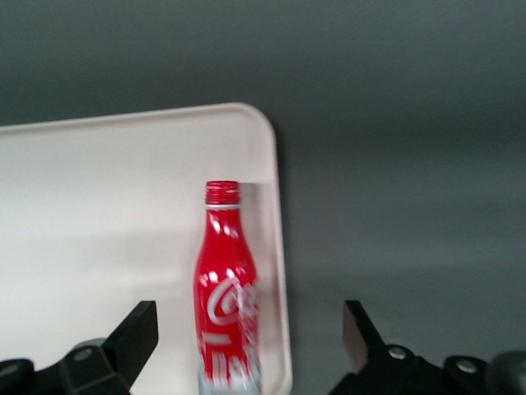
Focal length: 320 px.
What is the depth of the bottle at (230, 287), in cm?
26.0
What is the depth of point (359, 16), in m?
0.29
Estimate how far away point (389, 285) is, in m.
0.29
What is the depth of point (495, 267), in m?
0.28
